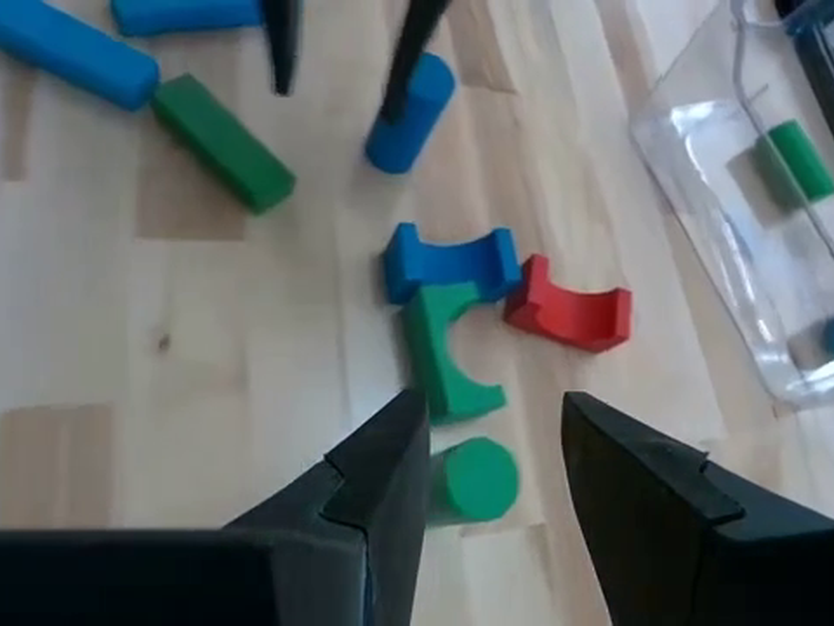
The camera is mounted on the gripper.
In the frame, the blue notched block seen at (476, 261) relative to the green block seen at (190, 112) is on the right.
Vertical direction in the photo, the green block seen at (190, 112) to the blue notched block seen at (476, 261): down.
